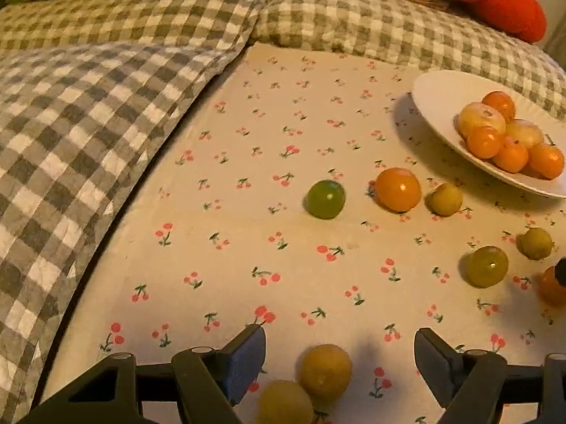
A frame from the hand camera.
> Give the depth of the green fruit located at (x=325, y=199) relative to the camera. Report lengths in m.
I'd say 0.252 meters.
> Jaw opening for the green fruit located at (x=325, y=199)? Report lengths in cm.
I'd put it at 2.6 centimeters.
